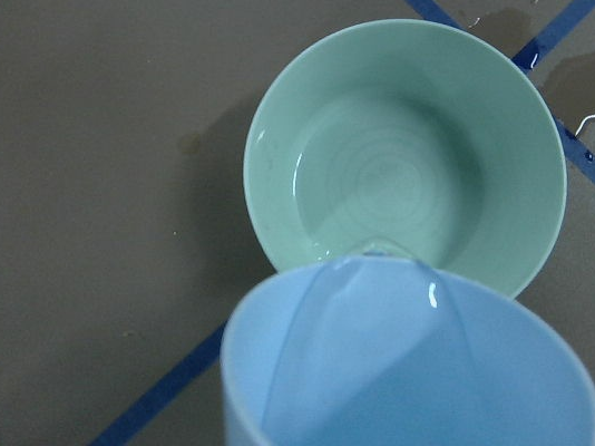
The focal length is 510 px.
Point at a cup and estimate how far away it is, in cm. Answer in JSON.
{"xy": [399, 133], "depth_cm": 23.4}
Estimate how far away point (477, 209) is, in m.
0.223
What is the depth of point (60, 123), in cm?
24.1
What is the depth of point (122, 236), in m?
0.231
